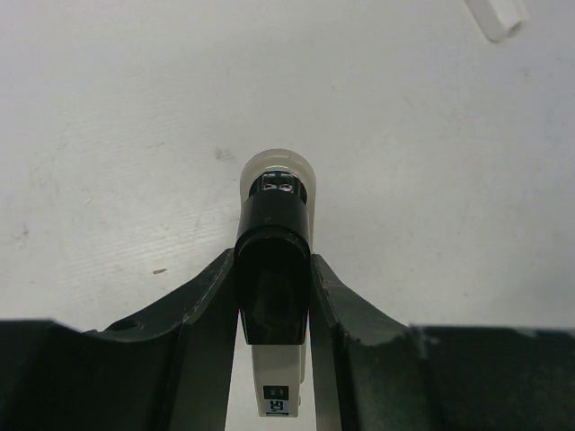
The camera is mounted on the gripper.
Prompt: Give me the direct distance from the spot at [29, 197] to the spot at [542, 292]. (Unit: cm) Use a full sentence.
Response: The actual distance between the spot at [29, 197] and the spot at [542, 292] is close to 55.2 cm.

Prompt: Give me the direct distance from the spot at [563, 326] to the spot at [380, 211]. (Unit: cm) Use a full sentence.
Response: The actual distance between the spot at [563, 326] and the spot at [380, 211] is close to 26.2 cm.

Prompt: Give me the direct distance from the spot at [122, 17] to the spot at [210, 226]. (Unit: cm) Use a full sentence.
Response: The actual distance between the spot at [122, 17] and the spot at [210, 226] is close to 22.7 cm.

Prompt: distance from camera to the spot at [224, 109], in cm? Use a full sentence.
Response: The camera sees the spot at [224, 109] at a depth of 35.9 cm.

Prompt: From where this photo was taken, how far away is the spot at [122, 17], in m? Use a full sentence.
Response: From the viewpoint of this photo, the spot at [122, 17] is 0.348 m away.

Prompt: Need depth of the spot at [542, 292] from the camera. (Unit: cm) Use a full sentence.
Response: In camera coordinates, the spot at [542, 292] has a depth of 40.7 cm.

